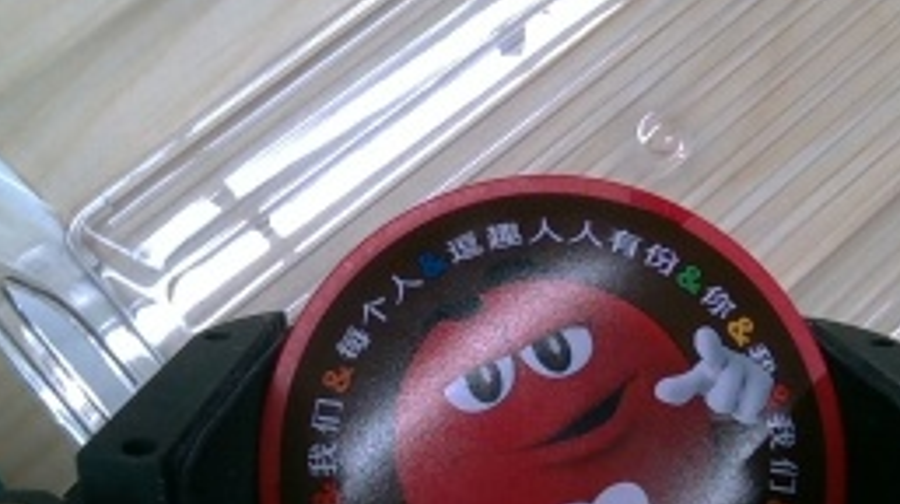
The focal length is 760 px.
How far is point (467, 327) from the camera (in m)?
0.076
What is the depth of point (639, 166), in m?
0.191
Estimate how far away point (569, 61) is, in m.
0.193
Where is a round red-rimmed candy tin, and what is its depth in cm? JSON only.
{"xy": [555, 421], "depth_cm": 7.4}
